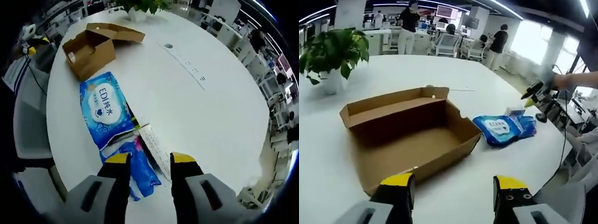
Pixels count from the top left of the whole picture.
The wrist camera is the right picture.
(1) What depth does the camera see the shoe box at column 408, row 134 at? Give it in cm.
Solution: 36.7 centimetres
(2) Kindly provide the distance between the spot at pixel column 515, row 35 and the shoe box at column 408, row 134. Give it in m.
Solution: 5.564 metres
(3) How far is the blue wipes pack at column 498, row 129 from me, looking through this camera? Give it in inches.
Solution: 16.7 inches
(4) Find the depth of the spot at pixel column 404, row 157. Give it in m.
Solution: 0.306 metres
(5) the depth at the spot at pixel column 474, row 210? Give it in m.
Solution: 0.232 metres
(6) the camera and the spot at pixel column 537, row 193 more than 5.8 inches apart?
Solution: yes
